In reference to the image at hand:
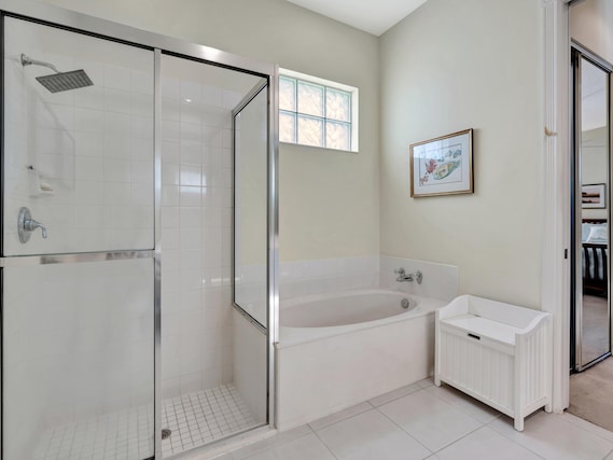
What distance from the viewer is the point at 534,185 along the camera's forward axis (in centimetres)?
183

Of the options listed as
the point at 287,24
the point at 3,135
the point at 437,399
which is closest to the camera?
the point at 3,135

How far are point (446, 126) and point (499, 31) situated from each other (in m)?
0.67

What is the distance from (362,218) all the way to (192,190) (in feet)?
5.13

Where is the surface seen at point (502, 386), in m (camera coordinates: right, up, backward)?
(1.09, -0.87, -1.66)

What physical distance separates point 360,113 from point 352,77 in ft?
1.12

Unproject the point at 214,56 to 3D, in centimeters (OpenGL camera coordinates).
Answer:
(-44, 84, -151)

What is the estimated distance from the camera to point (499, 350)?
168 centimetres

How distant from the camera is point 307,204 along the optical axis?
2.67m

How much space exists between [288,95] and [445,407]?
261 cm

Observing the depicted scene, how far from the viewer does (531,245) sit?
6.10 feet

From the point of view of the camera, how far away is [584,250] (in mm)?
2216

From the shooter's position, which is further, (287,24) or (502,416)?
(287,24)

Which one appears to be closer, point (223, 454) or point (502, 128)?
point (223, 454)

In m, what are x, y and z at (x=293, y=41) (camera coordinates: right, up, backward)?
(-0.10, 1.58, -2.57)

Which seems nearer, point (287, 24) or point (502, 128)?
point (502, 128)

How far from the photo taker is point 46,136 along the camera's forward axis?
55.0 inches

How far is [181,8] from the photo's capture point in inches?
84.7

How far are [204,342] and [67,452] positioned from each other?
0.92 metres

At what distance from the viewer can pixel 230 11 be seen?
230cm

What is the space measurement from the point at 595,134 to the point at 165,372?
11.9 ft

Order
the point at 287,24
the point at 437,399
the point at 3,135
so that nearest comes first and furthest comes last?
the point at 3,135 < the point at 437,399 < the point at 287,24

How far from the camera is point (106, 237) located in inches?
56.8
